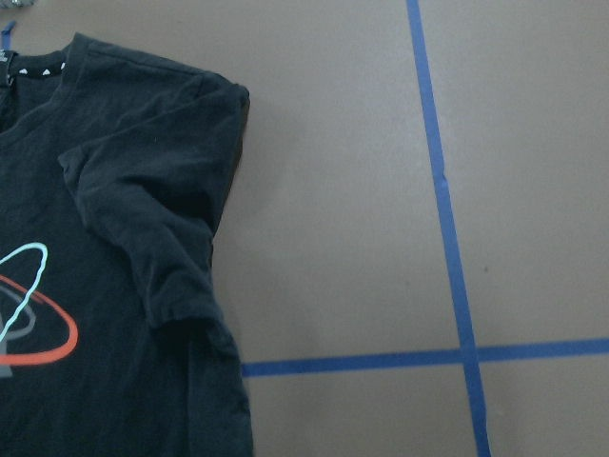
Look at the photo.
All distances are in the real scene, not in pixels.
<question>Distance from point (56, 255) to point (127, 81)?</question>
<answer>About 167 millimeters</answer>
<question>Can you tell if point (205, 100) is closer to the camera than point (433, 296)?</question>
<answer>No</answer>
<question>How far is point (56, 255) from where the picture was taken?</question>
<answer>About 360 millimeters</answer>
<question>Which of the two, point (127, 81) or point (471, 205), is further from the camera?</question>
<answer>Point (127, 81)</answer>
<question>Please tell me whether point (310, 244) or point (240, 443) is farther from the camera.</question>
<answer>Point (310, 244)</answer>
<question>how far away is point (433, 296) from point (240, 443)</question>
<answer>About 160 millimeters</answer>
